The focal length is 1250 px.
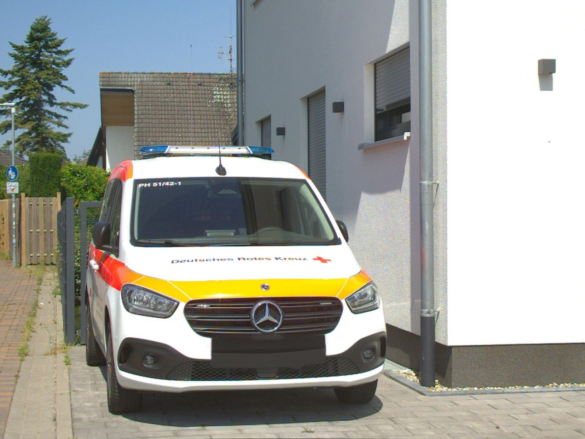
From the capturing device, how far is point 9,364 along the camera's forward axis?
11.5 meters

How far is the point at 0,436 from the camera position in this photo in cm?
776

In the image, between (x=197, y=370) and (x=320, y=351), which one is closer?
(x=197, y=370)

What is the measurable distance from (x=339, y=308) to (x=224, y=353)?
0.78 metres

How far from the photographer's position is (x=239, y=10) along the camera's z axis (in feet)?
66.8

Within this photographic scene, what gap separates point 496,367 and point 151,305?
9.12ft

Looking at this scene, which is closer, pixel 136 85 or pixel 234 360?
pixel 234 360

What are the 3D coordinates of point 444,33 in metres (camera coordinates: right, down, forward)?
(1.15, -1.40, 9.48)

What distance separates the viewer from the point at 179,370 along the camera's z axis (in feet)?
24.6

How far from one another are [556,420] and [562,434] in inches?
21.3

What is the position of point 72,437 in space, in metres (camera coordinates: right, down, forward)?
(-1.29, 1.27, 7.35)

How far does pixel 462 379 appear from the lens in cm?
923

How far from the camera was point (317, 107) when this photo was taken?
15495 mm

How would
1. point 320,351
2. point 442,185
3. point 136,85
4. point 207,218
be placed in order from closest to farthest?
point 320,351, point 442,185, point 207,218, point 136,85

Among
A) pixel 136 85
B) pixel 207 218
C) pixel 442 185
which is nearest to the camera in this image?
pixel 442 185

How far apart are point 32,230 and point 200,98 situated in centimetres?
2507

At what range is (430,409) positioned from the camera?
28.1 ft

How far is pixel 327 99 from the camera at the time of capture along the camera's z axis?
1510cm

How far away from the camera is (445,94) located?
31.0 feet

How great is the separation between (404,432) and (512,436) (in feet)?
2.18

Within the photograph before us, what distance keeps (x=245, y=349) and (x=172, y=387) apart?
50 cm

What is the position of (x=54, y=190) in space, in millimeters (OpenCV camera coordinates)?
(-6577, -802, 34556)

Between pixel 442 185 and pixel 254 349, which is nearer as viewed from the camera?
pixel 254 349
